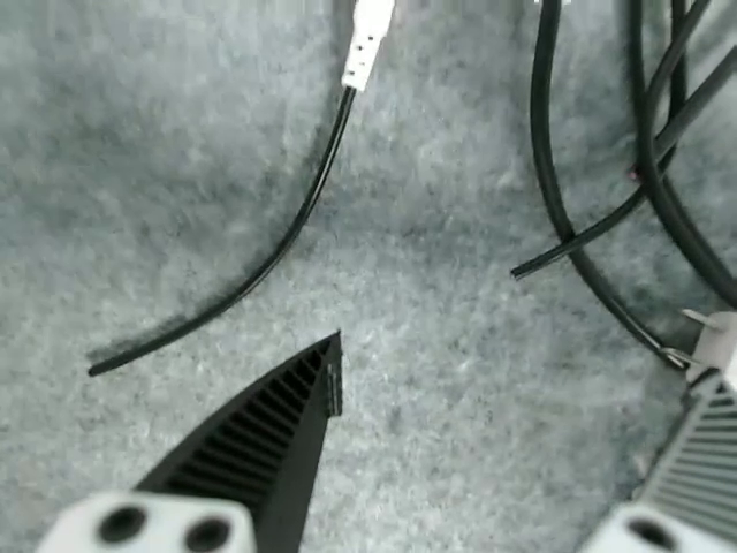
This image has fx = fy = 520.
Measure the point at (251, 83) to the point at (116, 97), straight line. Give it in inches. Number only.
1.7

What's the z-distance of the point at (251, 83) from the camera (inches)? Number only.
6.3

How far from the camera would you say the point at (343, 516) is (inches)? Number only.
6.8

How much distance lies between the point at (569, 186) and the point at (343, 516), point to point (inches)? Number only.
5.1

In three-dimensional space, how far apart are the point at (203, 28) and the point at (576, 154) (inches)? Number only.
4.7

